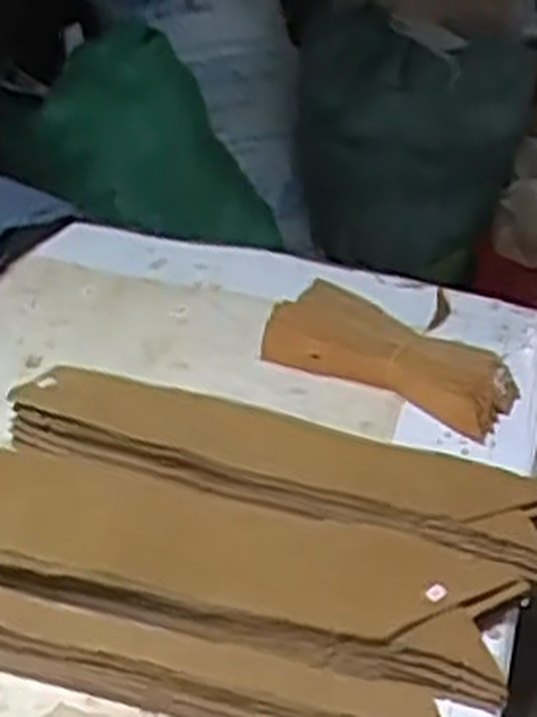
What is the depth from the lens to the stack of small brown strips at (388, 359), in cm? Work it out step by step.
Edges: (272, 311), (513, 404)
Physical size parallel to the image plane ≈ 13.4 cm
Size in pixels = √((513 - 272)² + (404 - 311)²) = 258 px
Focal length ≈ 1110 px
Depth = focal length × physical size / size in pixels = 1110 × 13.4 / 258 = 57.7 cm
